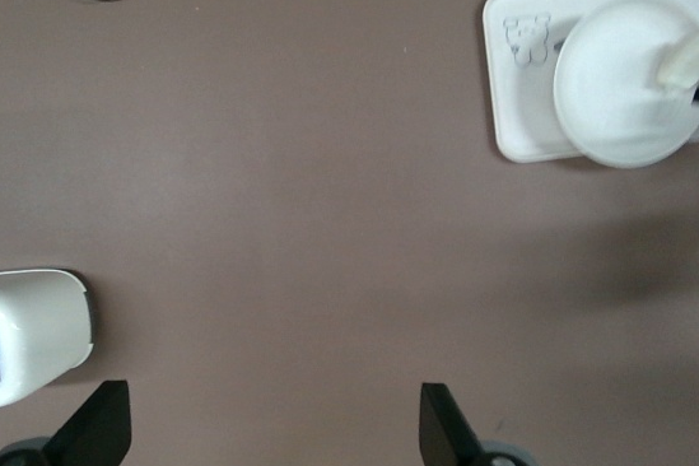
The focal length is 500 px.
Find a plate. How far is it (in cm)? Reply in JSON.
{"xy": [616, 115], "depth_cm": 61.8}
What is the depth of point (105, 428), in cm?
13.4
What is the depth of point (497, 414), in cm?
64.9
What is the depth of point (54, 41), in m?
0.640
